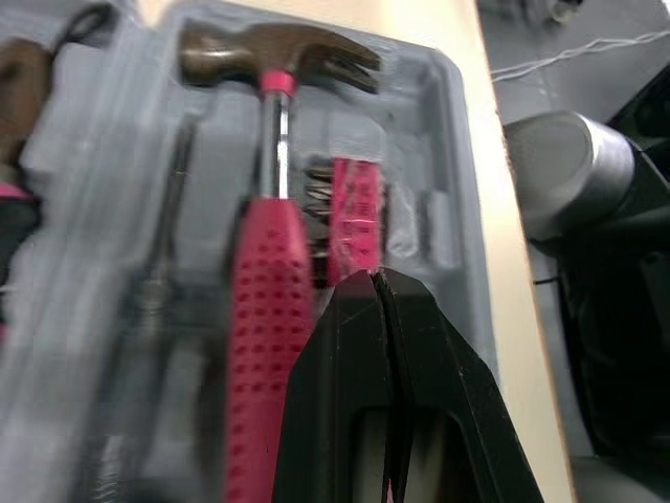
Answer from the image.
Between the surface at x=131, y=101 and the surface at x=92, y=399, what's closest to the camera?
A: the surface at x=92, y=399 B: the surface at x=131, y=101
A

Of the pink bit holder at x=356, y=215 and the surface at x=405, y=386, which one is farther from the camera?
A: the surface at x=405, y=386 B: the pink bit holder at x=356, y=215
B

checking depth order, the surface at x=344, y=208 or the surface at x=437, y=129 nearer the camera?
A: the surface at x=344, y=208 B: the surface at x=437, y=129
A

